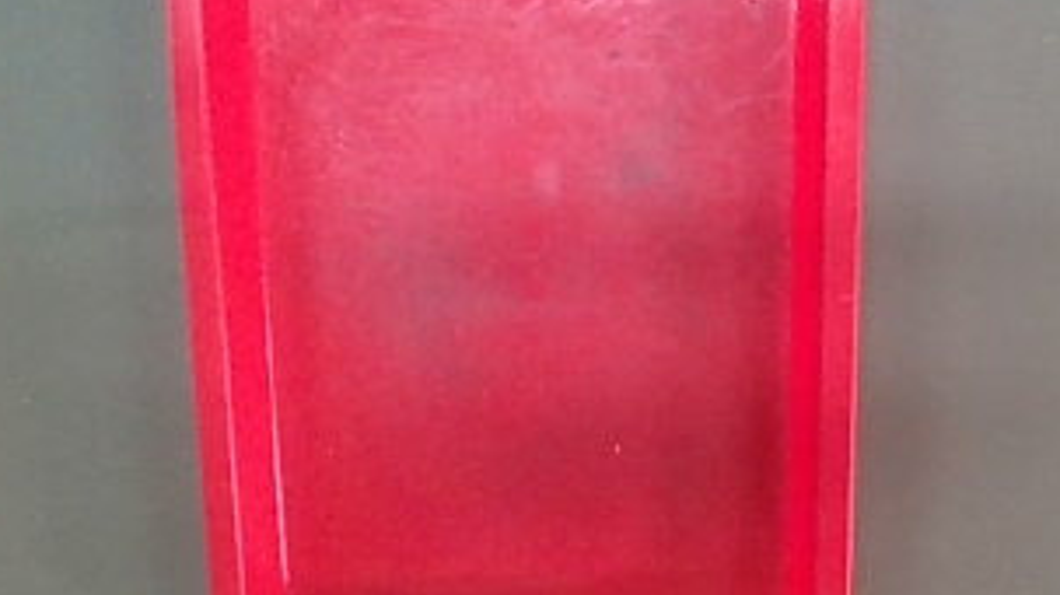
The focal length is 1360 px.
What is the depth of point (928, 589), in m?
0.596
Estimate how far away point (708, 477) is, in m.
0.581
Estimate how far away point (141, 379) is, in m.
0.567
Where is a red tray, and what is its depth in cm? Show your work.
Position in the image: (519, 148)
Edge pixels: (190, 299), (855, 299)
Apparent size = 855 − 190 = 665 px
Physical size ≈ 26.2 cm
Depth = focal length × physical size ÷ apparent size = 1360 × 26.2 ÷ 665 = 53.6 cm
